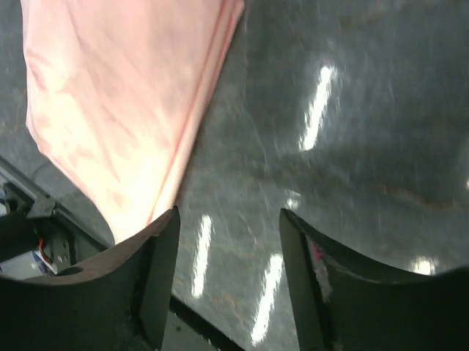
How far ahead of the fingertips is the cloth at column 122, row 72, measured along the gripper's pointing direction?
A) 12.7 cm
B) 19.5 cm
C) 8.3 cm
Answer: A
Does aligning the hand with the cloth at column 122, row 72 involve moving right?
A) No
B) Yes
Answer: A
